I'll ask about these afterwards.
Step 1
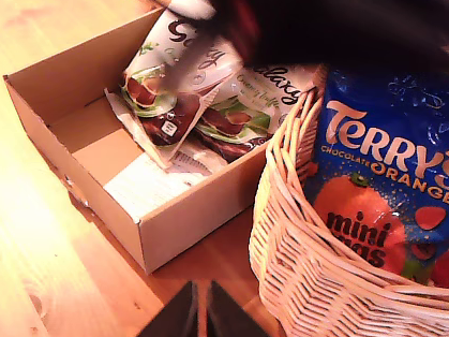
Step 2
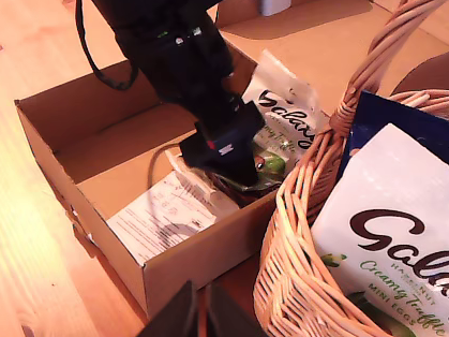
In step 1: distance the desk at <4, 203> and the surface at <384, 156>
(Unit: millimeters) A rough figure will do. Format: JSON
{"answer_mm": 297}

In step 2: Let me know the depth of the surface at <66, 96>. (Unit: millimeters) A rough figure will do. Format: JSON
{"answer_mm": 408}

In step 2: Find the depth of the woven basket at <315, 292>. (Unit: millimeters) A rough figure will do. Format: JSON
{"answer_mm": 233}

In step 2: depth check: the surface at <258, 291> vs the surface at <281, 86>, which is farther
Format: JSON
{"answer": "surface at <281, 86>"}

